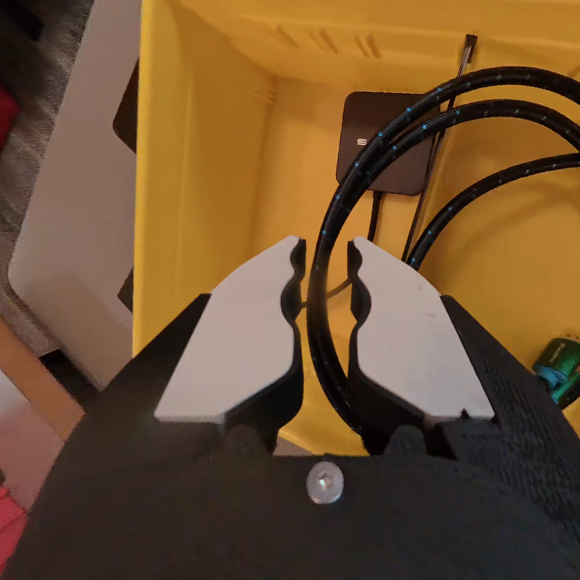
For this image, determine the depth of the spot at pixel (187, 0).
approx. 148 millimeters

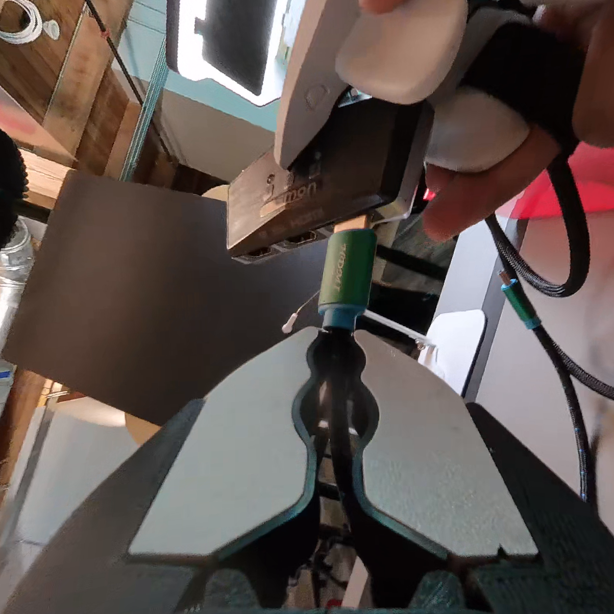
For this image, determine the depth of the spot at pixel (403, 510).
approx. 65 millimeters

